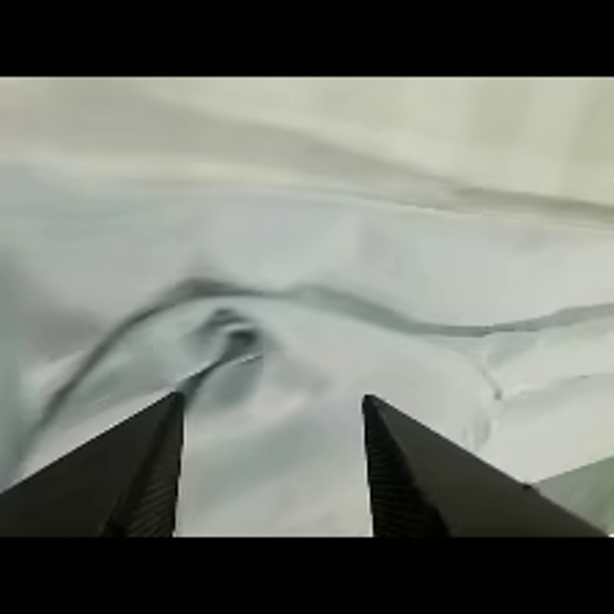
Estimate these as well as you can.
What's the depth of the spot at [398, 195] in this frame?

256 millimeters.

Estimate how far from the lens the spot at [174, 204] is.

199 millimeters.

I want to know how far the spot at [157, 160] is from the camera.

190 millimeters.

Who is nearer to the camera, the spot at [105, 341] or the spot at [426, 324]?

The spot at [105, 341].

